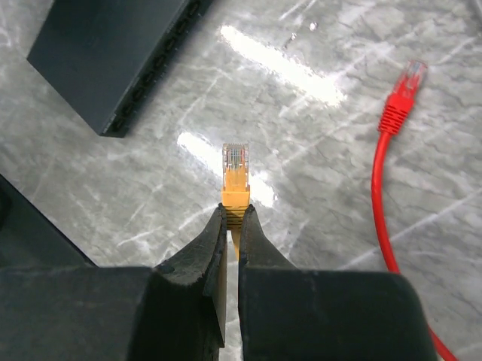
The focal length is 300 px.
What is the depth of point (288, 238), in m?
0.204
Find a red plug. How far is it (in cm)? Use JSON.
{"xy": [401, 101], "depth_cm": 16.6}
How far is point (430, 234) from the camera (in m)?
0.175
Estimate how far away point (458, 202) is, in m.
0.169
